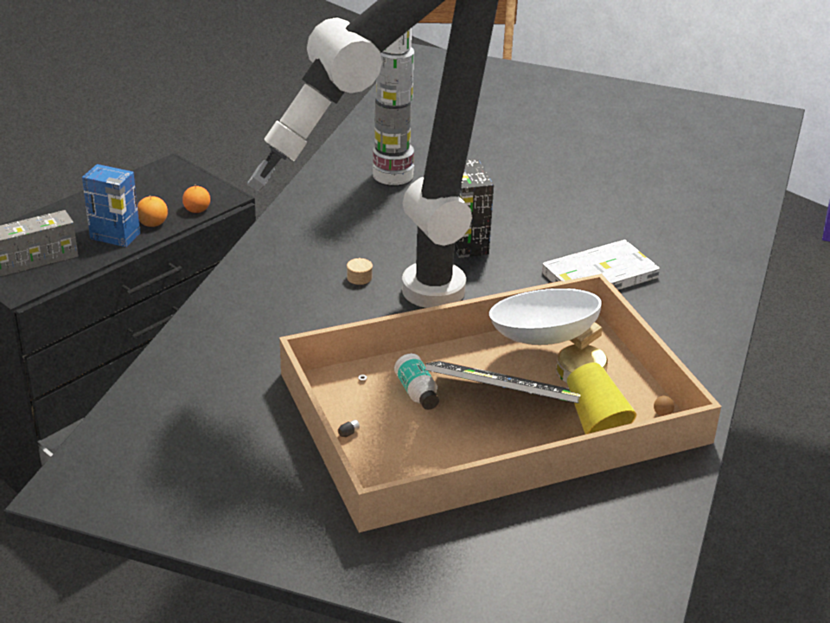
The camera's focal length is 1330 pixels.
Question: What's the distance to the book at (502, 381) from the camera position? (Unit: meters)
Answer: 2.06

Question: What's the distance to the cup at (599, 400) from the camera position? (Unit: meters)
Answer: 2.06

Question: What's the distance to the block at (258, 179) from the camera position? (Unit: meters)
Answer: 2.12

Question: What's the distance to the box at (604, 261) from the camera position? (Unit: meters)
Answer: 2.51

